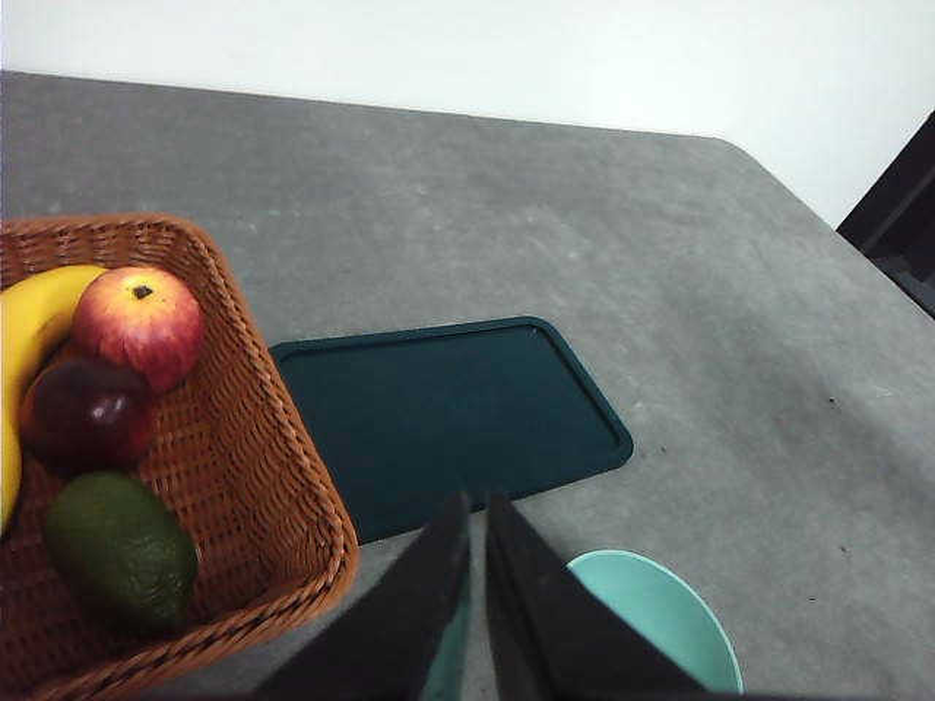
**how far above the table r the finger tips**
approximately 26.8 cm

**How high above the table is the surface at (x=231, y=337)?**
approximately 5.6 cm

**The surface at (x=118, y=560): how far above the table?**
approximately 6.0 cm

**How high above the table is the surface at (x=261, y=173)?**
approximately 0.0 cm

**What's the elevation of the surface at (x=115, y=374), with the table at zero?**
approximately 7.2 cm

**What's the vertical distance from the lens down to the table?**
approximately 36.9 cm

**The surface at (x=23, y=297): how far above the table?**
approximately 5.4 cm

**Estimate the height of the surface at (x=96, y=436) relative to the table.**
approximately 5.8 cm

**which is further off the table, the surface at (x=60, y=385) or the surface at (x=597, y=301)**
the surface at (x=60, y=385)

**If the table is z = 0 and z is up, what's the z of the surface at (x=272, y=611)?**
approximately 6.1 cm

